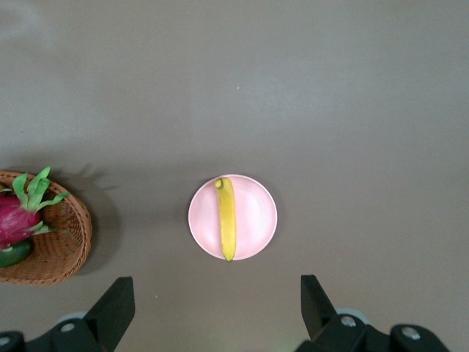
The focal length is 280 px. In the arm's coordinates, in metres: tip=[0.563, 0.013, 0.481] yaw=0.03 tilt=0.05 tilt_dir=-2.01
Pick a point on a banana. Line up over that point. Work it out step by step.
Banana: at (223, 185)
Where the gripper would land: (233, 170)
Gap right in the image: about -0.020 m
Gap up in the image: about -0.020 m
Image right, in the arm's axes = (cos(yaw), sin(yaw)) = (cos(0.03), sin(0.03)) = (1.000, 0.030)
Image up, in the arm's axes = (-sin(yaw), cos(yaw)) = (-0.030, 1.000)
Move = gap right * image right + gap up * image up = -0.020 * (1.000, 0.030) + (-0.020) * (-0.030, 1.000) = (-0.019, -0.021) m
New position = tip + move = (0.563, 0.013) + (-0.019, -0.021) = (0.544, -0.008) m
Distance to move = sqrt((-0.019)^2 + (-0.021)^2) = 0.028 m
Lined up to begin with (within 0.02 m)? 0.028 >= 0.02, so no
